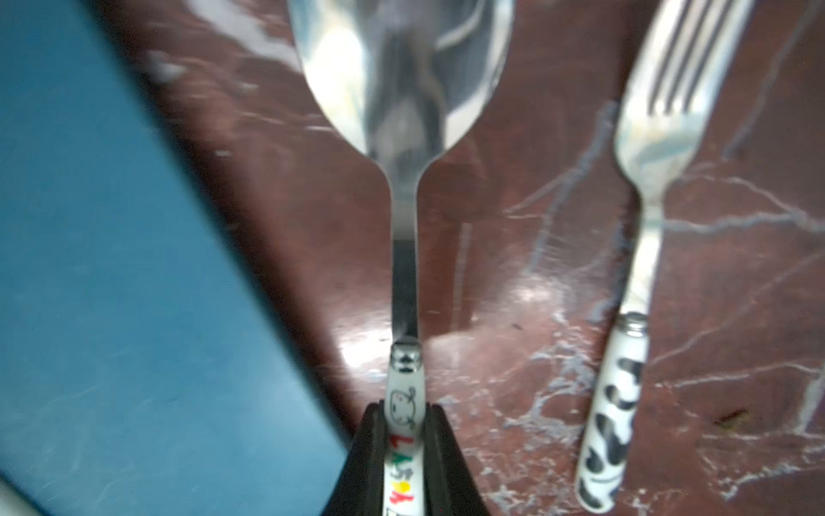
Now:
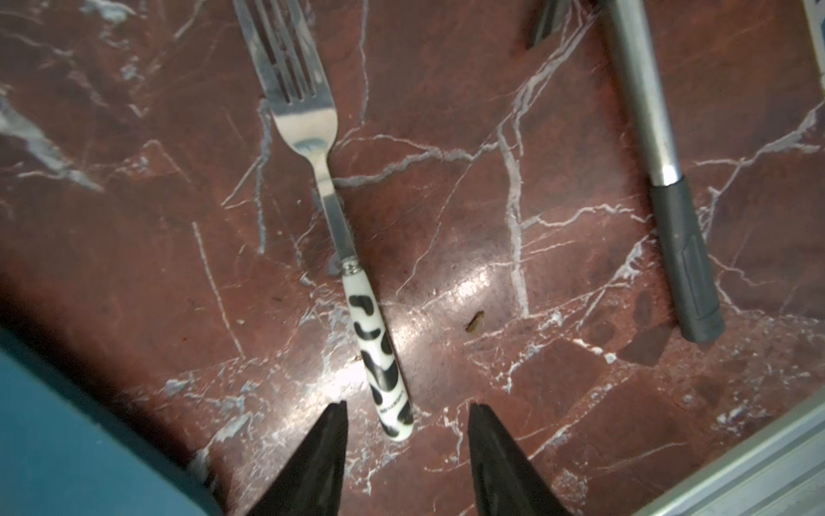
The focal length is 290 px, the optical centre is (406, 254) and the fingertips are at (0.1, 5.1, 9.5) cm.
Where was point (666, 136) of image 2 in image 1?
out of view
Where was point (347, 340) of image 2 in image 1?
[572, 391]
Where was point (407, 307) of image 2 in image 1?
[657, 379]
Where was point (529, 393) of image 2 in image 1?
[750, 509]
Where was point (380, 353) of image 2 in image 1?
[627, 426]
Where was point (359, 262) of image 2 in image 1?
[648, 324]
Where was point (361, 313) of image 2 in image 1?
[627, 379]
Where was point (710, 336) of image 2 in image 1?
out of view
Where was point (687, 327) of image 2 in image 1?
out of view
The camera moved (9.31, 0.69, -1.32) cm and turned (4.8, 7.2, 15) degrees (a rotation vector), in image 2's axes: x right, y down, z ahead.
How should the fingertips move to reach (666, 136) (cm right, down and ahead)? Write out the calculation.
Match in image 1: out of view, so can't triangulate
Depth ≈ 11.6 cm
Right of the camera ≈ 10.5 cm
Down from the camera ≈ -4.4 cm
From the fingertips = (right, down, depth) − fingertips = (10.5, -4.4, 11.6) − (0.1, 5.1, 9.5) = (10.4, -9.5, 2.1) cm
Between the fingers? no
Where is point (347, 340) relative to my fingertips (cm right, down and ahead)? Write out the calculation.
Match in image 1: (572, 391)
Lens distortion: small
With the camera's turn undone = (572, 391) rotated by (-4.8, -7.2, -15) degrees = (563, 369)
Disparity in x = 563 − 347 = 216 px
Pixels from centre = 563 − 406 = 157 px
Depth = (focal length × move right − pixels from centre × move ahead) ÷ disparity = (290 × 9.31 − 157 × (-1.32)) ÷ 216 = (2699.9 − (-207.24)) ÷ 216 = 2907.14 ÷ 216 = 13.5 cm
Right of the camera ≈ -2.7 cm
Down from the camera ≈ 3.8 cm
From the fingertips = (right, down, depth) − fingertips = (-2.7, 3.8, 13.5) − (0.1, 5.1, 9.5) = (-2.8, -1.3, 4.0) cm
Between the fingers? no
